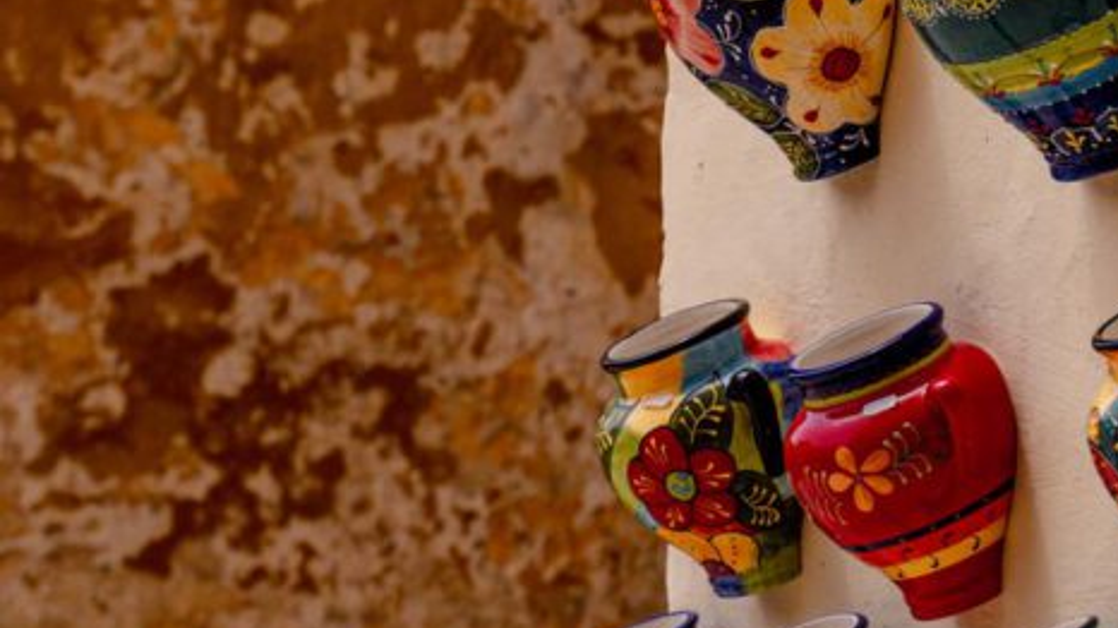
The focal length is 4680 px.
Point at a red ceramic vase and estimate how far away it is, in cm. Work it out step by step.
Pixel: (908, 454)
Endpoints: (864, 317), (956, 614)
Apparent size = √((956 - 864)² + (614 - 317)²) = 311 px
Actual size ≈ 16.6 cm
Distance = focal length · actual size / apparent size = 4680 · 16.6 / 311 = 249.8 cm
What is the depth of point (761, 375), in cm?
265.2
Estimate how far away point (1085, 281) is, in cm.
248.0
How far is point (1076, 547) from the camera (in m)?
2.501
